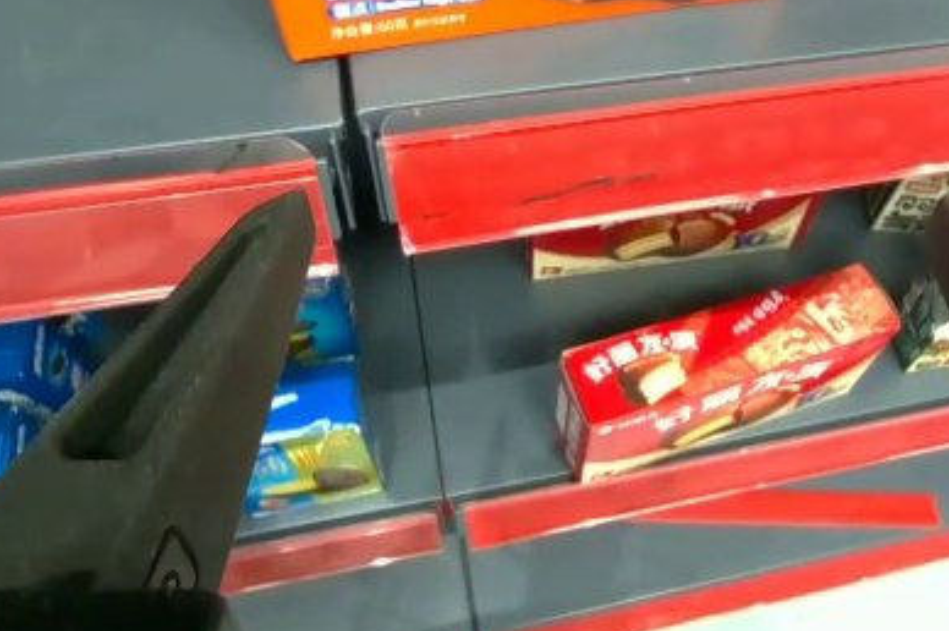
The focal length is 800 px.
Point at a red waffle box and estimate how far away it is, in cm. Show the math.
Position in the image: (700, 375)
Edge pixels: (558, 423), (896, 317)
Size in pixels = sqrt((896 - 558)**2 + (423 - 317)**2) = 354 px
Actual size ~ 25.5 cm
Depth = focal length * actual size / size in pixels = 800 * 25.5 / 354 = 57.6 cm
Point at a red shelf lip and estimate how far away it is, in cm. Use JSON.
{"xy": [505, 179], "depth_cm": 25.9}
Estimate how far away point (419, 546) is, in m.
0.580
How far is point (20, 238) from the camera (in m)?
0.233
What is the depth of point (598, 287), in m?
0.675
